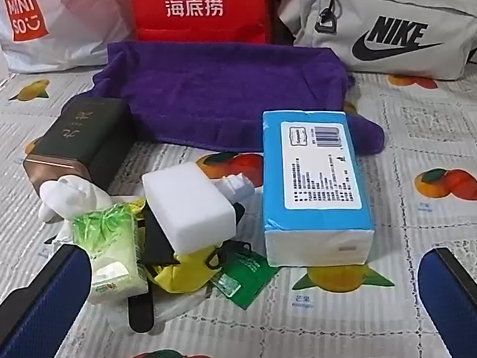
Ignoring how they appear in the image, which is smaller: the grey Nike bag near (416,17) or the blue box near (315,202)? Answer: The blue box
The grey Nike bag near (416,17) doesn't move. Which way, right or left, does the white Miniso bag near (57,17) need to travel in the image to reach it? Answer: Right
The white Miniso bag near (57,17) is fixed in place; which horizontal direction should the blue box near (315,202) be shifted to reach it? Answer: Left
